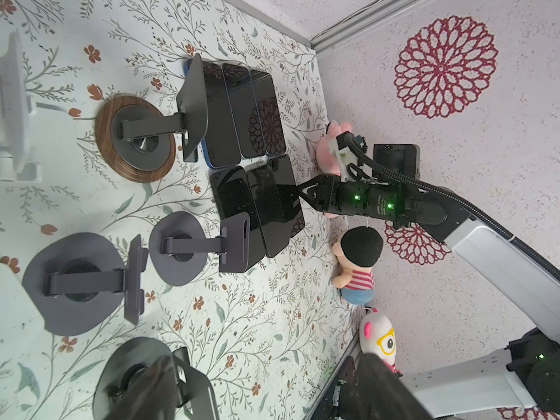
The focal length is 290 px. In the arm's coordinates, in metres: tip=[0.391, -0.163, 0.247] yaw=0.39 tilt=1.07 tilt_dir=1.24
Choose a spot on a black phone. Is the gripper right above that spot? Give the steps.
Black phone: pixel (222, 151)
Spot straight below the gripper: (44, 321)
Error right in the picture ~ 0.187 m
Error up in the picture ~ 0.208 m
Picture right, in the arm's axes = (cos(yaw), sin(yaw)) = (cos(0.39), sin(0.39)) = (0.925, 0.380)
Picture up, in the arm's axes = (-sin(yaw), cos(yaw)) = (-0.380, 0.925)
Move = error right * picture right + error up * picture up = 0.187 * (0.925, 0.380) + 0.208 * (-0.380, 0.925) = (0.094, 0.263) m
New position = tip + move = (0.391, -0.163) + (0.094, 0.263) = (0.485, 0.100) m
Distance to move = sqrt(0.094**2 + 0.263**2) = 0.279 m
Lined up (within 0.02 m)? 0.279 >= 0.02, so no
